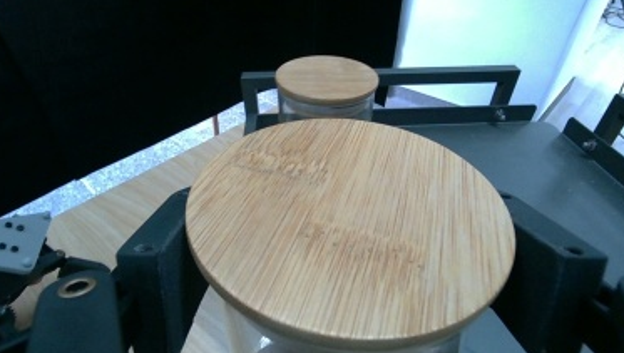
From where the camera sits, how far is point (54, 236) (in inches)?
14.79

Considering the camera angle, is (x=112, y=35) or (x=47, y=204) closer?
(x=112, y=35)

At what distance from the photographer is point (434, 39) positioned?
5.994 ft

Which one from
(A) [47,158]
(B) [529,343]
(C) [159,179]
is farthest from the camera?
(A) [47,158]

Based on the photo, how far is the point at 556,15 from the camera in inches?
61.94

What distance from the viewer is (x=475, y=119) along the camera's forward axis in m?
0.325

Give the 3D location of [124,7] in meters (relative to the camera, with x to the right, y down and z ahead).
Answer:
(-0.500, -0.451, 0.970)

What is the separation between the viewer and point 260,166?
0.083 m

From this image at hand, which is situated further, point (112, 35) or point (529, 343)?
point (112, 35)

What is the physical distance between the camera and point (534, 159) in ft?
0.933

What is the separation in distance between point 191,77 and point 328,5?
601mm

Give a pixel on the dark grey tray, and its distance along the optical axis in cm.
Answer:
(536,168), 27.7 cm

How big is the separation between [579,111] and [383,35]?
1354 mm

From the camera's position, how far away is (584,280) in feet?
0.216

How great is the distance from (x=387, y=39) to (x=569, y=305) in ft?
4.767

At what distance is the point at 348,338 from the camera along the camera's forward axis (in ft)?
0.172

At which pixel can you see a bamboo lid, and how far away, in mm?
[352, 236], 67 mm

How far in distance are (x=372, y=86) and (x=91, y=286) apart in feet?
0.592

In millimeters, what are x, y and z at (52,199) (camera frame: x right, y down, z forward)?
(-966, 87, 1331)
